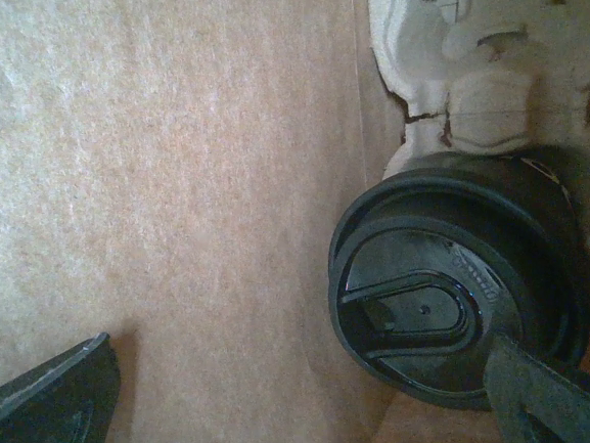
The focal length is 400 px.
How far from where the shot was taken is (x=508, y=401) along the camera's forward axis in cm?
8.5

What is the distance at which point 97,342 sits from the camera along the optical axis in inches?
3.47

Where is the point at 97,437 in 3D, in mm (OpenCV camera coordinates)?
(-43, 47, 85)

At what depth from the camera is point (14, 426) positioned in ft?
0.20

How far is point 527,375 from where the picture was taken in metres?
0.08

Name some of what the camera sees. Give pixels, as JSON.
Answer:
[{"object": "pale pulp tray", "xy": [479, 69]}, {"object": "coffee", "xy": [432, 304]}]

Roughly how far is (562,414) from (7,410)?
91 mm

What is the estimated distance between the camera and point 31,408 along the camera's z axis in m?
0.07

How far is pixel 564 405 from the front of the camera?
0.223ft

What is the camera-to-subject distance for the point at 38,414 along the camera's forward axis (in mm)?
67

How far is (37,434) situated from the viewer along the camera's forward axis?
6.7 cm

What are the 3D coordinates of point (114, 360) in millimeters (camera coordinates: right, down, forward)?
(-43, 33, 94)
